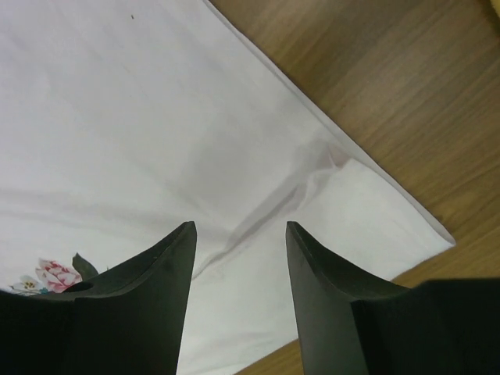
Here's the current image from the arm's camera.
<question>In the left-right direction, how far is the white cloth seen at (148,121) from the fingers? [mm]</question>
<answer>73 millimetres left to line up with the white cloth.</answer>
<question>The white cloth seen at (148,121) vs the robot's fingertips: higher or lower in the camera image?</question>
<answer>The white cloth seen at (148,121) is higher in the camera image.</answer>
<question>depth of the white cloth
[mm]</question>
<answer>Depth: 235 millimetres.</answer>
